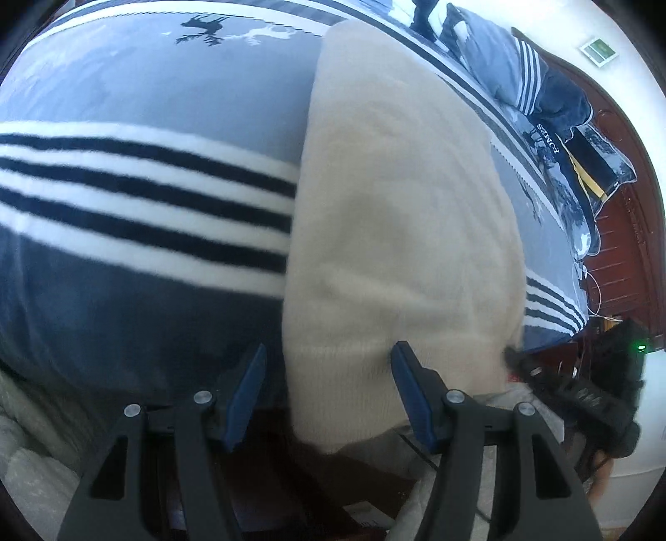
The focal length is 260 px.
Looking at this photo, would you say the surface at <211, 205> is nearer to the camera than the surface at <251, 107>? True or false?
true

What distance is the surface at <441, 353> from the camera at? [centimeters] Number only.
13.6

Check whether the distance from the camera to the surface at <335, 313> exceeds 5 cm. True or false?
true

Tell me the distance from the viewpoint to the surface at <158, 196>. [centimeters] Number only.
11.2

